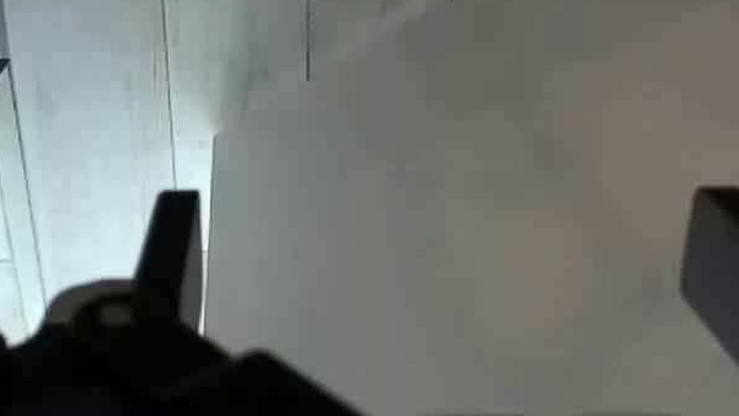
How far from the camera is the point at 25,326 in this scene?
1492 millimetres

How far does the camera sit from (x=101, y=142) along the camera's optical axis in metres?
1.344

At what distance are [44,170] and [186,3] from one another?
351 millimetres

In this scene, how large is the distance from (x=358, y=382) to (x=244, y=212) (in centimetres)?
40.6

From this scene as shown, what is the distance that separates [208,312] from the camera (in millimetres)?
955

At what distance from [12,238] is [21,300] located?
122mm

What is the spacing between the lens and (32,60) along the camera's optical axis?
4.135 ft

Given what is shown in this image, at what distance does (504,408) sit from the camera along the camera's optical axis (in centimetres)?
64.9

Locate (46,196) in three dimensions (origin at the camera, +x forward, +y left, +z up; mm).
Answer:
(1377, 508, 17)

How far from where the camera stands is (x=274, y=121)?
50.79 inches

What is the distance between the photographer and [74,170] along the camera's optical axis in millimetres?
1362

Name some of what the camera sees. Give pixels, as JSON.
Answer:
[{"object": "door panel", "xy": [464, 169]}]

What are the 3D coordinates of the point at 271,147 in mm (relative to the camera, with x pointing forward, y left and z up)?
(1219, 135, 83)

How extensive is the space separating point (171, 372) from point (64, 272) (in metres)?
1.435

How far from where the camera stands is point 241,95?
133.8 cm
